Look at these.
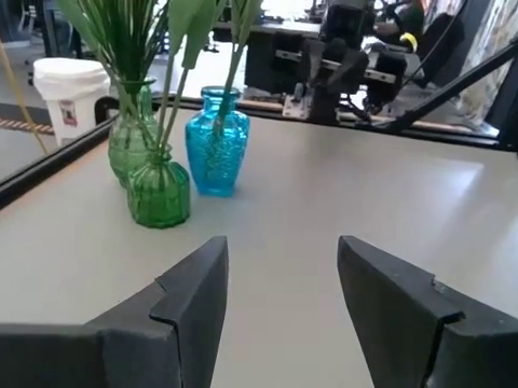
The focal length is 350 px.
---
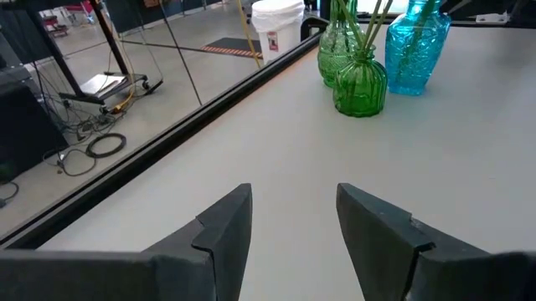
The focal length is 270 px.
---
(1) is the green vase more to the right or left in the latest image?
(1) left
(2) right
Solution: 2
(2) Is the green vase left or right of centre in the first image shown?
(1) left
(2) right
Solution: 1
